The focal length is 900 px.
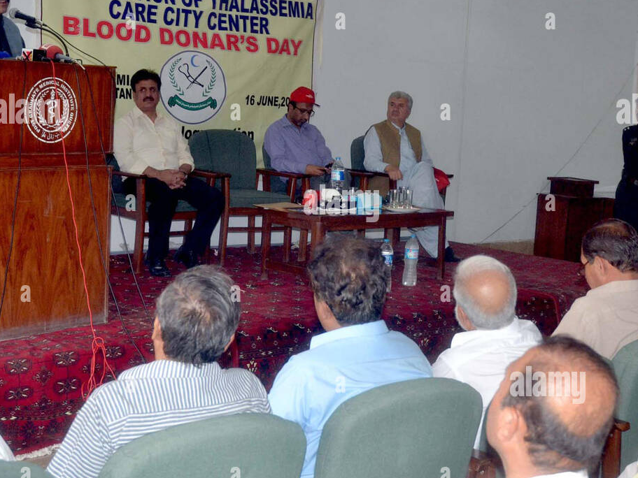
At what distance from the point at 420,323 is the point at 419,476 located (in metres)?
2.62

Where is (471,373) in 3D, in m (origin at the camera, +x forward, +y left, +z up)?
(2.48, -0.42, -0.37)

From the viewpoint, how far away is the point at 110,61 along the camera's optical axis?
6.04 m

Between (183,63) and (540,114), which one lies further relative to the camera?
(540,114)

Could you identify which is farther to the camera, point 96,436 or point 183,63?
point 183,63

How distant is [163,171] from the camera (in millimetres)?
5030

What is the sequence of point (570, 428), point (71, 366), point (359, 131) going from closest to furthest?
point (570, 428) < point (71, 366) < point (359, 131)

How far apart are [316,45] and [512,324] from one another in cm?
484

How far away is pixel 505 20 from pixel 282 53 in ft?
8.18

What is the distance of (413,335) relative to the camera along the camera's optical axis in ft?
15.2

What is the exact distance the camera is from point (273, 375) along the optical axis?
4.21 meters

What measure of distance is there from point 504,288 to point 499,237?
6.21 meters

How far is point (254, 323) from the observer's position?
4111 mm

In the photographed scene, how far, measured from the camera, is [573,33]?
8.84 metres

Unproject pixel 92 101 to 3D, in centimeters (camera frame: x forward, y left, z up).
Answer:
(361, 90, 55)

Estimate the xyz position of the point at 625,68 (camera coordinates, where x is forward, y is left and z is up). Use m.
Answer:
(9.36, -3.21, 1.78)

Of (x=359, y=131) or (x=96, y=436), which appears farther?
(x=359, y=131)

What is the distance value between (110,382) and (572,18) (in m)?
7.93

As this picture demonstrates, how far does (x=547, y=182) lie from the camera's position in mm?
8914

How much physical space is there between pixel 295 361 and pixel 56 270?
65.2 inches

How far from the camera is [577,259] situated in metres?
8.33

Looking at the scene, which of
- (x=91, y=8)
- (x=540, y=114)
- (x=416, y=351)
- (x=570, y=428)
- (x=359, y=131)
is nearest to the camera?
(x=570, y=428)

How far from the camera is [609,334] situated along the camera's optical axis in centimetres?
307
